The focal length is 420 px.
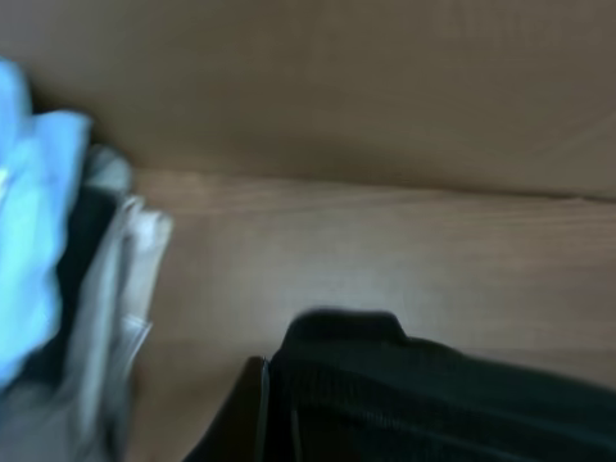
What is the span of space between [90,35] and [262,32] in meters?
0.10

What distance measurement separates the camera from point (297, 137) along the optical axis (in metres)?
0.34

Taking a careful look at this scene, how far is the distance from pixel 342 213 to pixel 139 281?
20.7 centimetres

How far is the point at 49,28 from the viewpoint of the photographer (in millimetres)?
220

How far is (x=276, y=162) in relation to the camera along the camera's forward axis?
0.39 m

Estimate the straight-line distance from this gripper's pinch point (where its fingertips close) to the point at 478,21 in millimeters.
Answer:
216

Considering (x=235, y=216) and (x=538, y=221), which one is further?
(x=538, y=221)

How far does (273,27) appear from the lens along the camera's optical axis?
0.22 m

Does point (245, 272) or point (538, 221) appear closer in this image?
point (245, 272)

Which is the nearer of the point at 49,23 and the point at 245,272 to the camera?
the point at 49,23

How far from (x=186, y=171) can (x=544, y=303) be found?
15.20 inches

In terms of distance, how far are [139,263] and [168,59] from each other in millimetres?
185

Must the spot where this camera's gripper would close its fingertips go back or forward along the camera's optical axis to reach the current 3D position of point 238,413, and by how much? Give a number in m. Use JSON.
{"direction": "back", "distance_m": 0.029}

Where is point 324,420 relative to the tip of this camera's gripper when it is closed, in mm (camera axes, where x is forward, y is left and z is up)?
(-29, -10, 4)

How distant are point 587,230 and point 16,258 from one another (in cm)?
53.1

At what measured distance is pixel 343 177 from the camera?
0.42 metres

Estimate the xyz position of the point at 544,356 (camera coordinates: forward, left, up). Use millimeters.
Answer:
(419, -230, -122)

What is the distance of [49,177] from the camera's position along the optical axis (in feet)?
0.78

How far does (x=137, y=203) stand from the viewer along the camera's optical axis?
1.194ft

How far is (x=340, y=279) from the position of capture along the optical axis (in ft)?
1.34

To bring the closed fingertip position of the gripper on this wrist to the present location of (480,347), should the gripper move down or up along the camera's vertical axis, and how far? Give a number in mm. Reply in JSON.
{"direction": "down", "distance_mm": 78}

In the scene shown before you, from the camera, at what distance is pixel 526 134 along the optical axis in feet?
1.11

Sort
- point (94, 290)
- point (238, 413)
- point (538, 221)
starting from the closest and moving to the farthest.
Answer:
point (238, 413)
point (94, 290)
point (538, 221)

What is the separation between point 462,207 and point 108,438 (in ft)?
1.28

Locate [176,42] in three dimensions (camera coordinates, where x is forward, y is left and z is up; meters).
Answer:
(0.234, 0.076, 0.108)

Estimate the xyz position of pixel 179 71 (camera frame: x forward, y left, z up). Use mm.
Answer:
(258, 82, 101)

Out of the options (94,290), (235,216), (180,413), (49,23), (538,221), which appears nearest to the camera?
(49,23)
